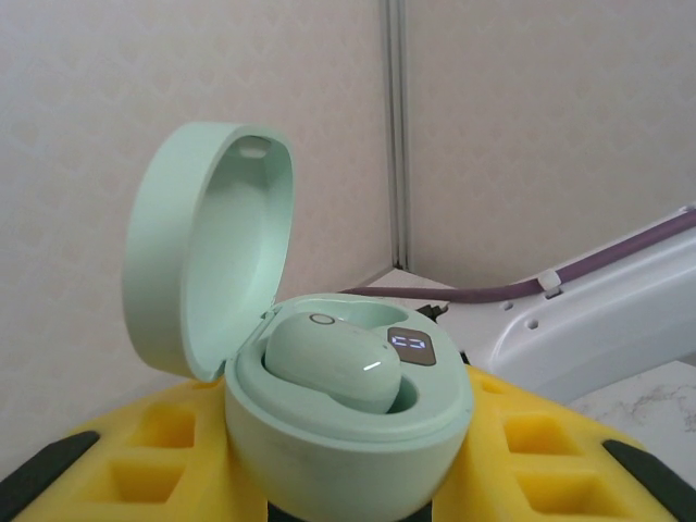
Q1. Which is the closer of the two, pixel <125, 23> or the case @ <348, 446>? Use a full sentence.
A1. In the depth comparison of pixel <125, 23> and the case @ <348, 446>, the closer one is the case @ <348, 446>.

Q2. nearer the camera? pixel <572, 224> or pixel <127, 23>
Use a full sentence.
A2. Of pixel <572, 224> and pixel <127, 23>, nearest the camera position is pixel <127, 23>.

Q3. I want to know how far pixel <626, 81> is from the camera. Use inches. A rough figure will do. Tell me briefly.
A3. Pixel <626, 81> has a depth from the camera of 24 inches.

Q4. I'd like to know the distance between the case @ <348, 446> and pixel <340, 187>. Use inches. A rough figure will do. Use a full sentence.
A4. The real-world distance between the case @ <348, 446> and pixel <340, 187> is approximately 31 inches.

